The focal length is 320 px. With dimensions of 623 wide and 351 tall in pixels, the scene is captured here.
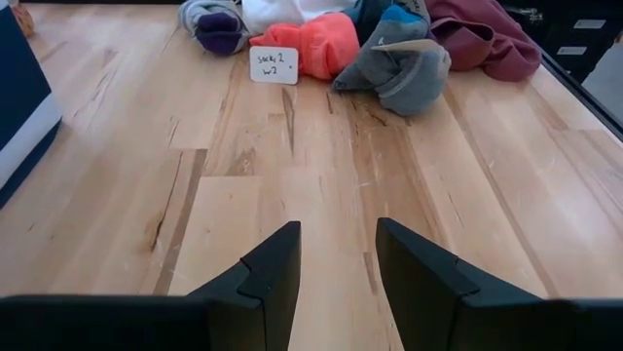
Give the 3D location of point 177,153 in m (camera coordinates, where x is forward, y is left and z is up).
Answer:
(0.260, 0.113, 0.020)

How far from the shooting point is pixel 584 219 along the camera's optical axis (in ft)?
0.732

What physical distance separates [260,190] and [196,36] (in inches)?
8.71

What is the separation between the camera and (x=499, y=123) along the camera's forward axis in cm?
29.6

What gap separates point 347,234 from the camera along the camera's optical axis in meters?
0.212

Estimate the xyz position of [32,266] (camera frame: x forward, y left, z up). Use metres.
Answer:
(0.192, 0.174, -0.054)

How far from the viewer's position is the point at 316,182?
0.242 m

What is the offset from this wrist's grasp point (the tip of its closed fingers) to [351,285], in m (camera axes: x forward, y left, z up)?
(0.079, -0.013, -0.045)

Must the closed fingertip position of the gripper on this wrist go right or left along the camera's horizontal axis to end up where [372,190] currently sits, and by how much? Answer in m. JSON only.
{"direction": "right", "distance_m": 0.034}

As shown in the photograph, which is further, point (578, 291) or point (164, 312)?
point (578, 291)

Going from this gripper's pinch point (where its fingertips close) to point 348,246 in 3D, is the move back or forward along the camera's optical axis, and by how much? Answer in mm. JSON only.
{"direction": "forward", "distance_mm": 97}

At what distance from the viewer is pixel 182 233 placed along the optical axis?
0.210 m

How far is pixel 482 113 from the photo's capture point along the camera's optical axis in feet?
1.003

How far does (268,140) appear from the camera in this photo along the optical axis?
0.895ft

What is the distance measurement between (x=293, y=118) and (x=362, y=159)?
0.079 m

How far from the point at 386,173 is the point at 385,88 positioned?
8.7cm

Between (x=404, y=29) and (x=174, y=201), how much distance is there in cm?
23.5

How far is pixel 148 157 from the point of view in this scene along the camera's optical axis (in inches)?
10.10

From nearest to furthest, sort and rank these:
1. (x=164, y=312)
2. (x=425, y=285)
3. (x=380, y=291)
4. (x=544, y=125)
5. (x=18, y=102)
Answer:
(x=164, y=312) < (x=425, y=285) < (x=380, y=291) < (x=18, y=102) < (x=544, y=125)

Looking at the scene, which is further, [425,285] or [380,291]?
[380,291]

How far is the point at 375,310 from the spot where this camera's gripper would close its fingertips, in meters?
0.093

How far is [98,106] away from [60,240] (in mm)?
151

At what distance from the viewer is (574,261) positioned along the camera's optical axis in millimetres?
201

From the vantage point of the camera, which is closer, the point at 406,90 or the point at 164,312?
the point at 164,312

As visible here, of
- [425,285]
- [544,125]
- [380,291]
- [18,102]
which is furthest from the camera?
[544,125]

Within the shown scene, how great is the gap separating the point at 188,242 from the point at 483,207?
0.685 ft

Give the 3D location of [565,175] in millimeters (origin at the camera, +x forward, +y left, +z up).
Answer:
(253, -204, 3)
